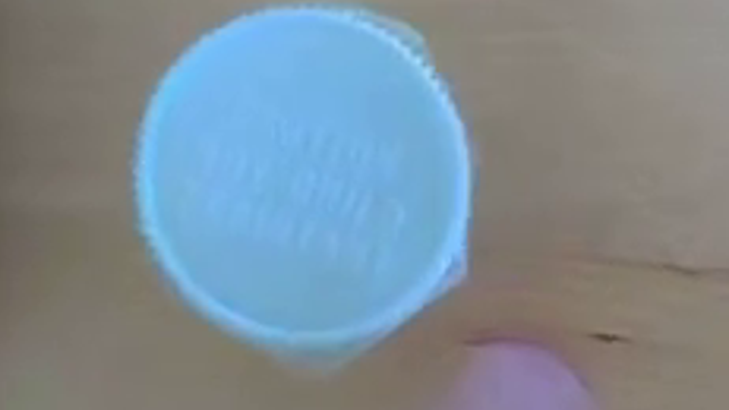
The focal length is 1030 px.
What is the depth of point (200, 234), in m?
0.08
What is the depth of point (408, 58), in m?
0.08
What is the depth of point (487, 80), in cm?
13.7
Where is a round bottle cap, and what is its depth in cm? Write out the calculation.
Location: (301, 143)
Edge pixels: (228, 27), (382, 334)
Apparent span = √((382 - 228)² + (334 - 27)²) = 343 px
Actual span ≈ 2.6 cm
Distance = focal length × actual span / apparent span = 1030 × 2.6 / 343 = 7.8 cm
